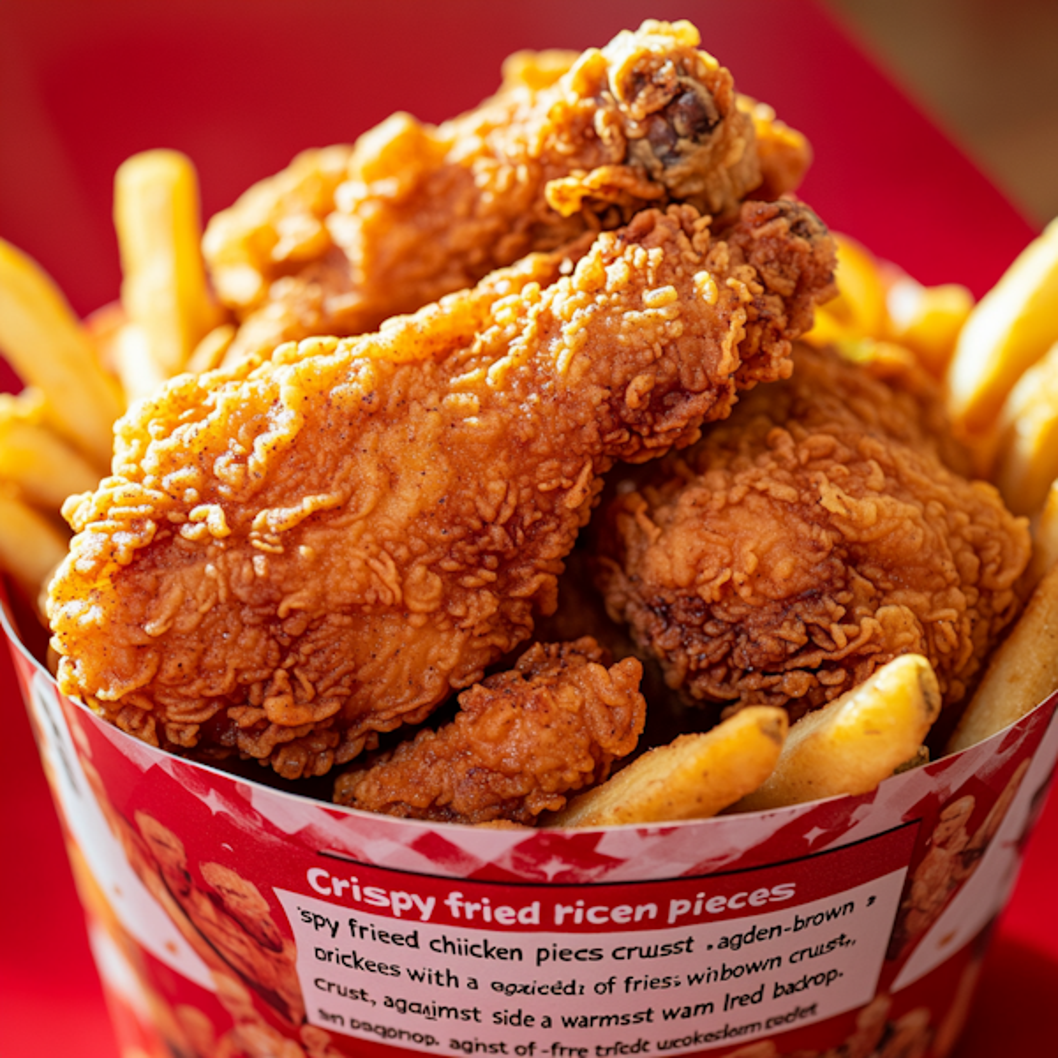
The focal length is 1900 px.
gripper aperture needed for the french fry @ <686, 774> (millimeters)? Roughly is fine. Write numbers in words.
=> eleven millimetres
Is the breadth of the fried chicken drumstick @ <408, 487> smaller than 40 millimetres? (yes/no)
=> no
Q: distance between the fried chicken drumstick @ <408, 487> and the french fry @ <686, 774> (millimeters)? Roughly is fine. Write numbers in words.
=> fifty-nine millimetres
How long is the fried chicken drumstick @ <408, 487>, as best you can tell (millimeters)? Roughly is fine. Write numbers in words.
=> one hundred thirty millimetres
